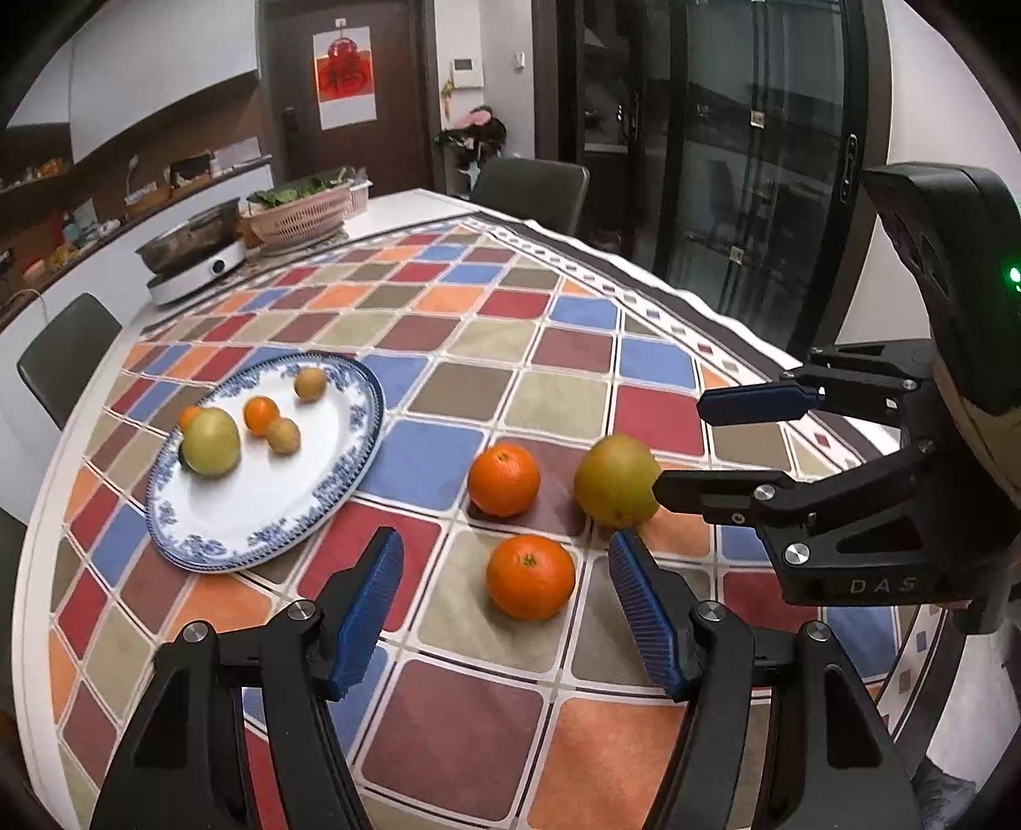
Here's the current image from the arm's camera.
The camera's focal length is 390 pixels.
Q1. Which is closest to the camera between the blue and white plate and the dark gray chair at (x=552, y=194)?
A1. The blue and white plate

